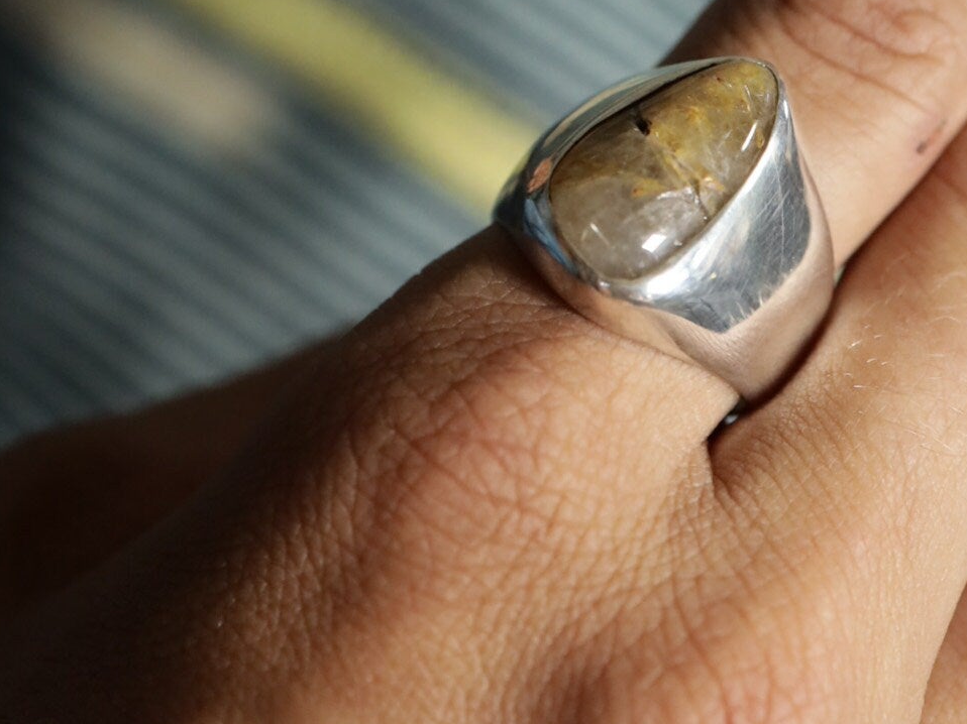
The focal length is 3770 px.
How wide is the silver signet ring, so I know how far to open the claw? [centimeters]
2.2cm
